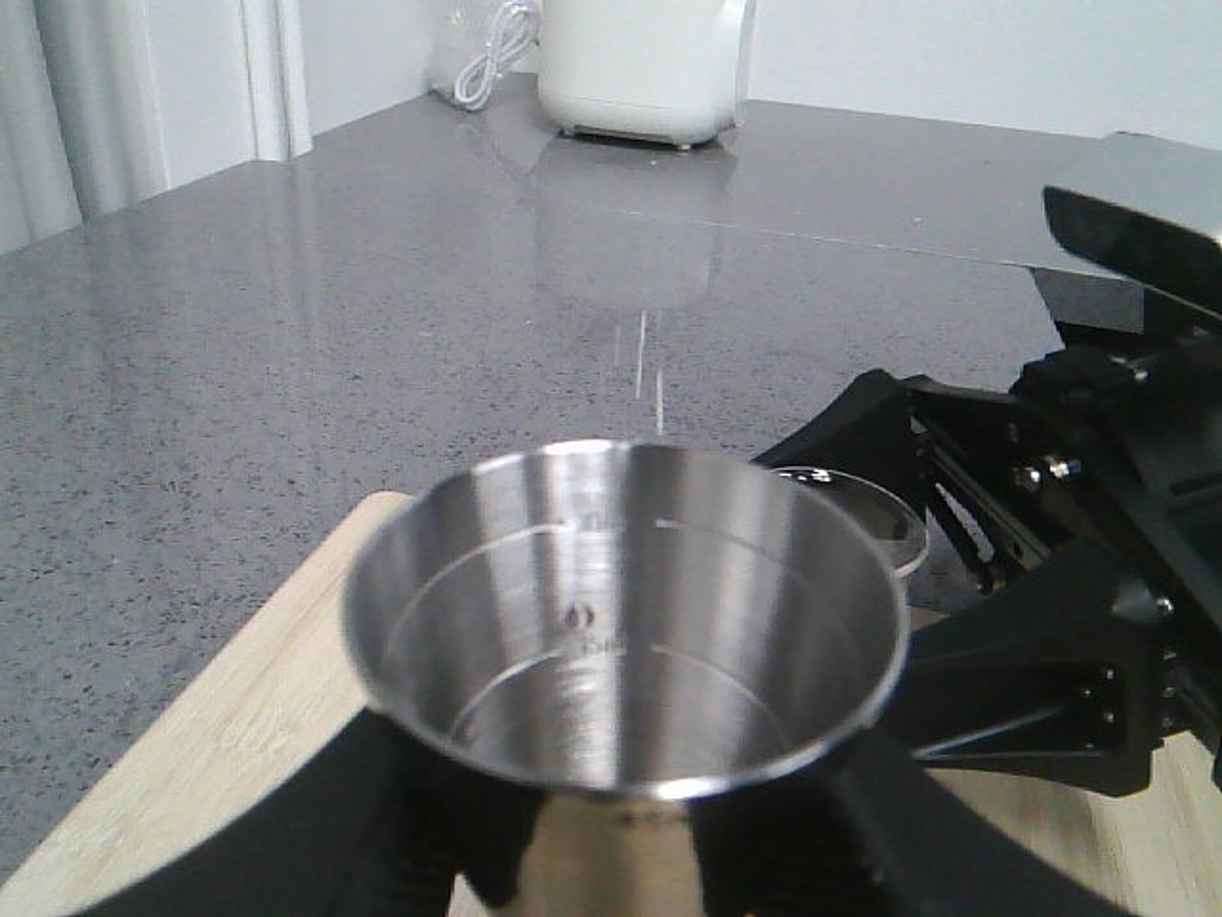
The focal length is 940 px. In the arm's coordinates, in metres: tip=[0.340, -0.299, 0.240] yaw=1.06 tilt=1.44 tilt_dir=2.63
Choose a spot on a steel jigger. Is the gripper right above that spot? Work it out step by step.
Steel jigger: at (621, 621)
Spot straight below the gripper: (608, 688)
Gap right in the picture: about 0.001 m
Gap up in the picture: about -0.005 m (measured in the arm's xy plane; from this camera angle, the point appears above the landing spot)
Picture right, in the arm's axes = (cos(yaw), sin(yaw)) = (cos(1.06), sin(1.06)) = (0.489, 0.872)
Picture up, in the arm's axes = (-sin(yaw), cos(yaw)) = (-0.872, 0.489)
Move = gap right * picture right + gap up * picture up = 0.001 * (0.489, 0.872) + (-0.005) * (-0.872, 0.489) = (0.005, -0.002) m
New position = tip + move = (0.340, -0.299) + (0.005, -0.002) = (0.345, -0.301) m
Length of the move = sqrt(0.005^2 + (-0.002)^2) = 0.005 m
Lined up (within 0.02 m)? 0.005 < 0.02, so yes
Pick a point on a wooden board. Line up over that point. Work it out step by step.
Wooden board: at (210, 765)
Spot straight below the gripper: (608, 688)
Gap right in the picture: about -0.093 m
Gap up in the picture: about 0.080 m (measured in the arm's xy plane; from this camera angle, the point appears below the landing spot)
Picture right, in the arm's axes = (cos(yaw), sin(yaw)) = (cos(1.06), sin(1.06)) = (0.489, 0.872)
Picture up, in the arm's axes = (-sin(yaw), cos(yaw)) = (-0.872, 0.489)
Move = gap right * picture right + gap up * picture up = -0.093 * (0.489, 0.872) + 0.080 * (-0.872, 0.489) = (-0.115, -0.042) m
New position = tip + move = (0.340, -0.299) + (-0.115, -0.042) = (0.225, -0.341) m
Length of the move = sqrt((-0.115)^2 + (-0.042)^2) = 0.122 m
Lined up before moving (within 0.02 m)? 0.122 >= 0.02, so no
